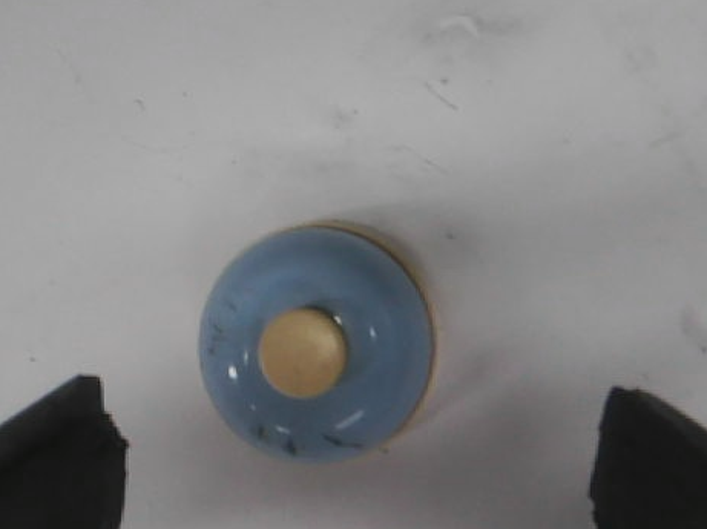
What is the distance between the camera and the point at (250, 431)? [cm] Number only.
18.1
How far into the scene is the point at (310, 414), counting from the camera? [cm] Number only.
17.5
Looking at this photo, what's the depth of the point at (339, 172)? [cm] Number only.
21.5
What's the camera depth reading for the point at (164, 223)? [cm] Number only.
21.6
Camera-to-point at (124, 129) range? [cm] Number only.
21.9
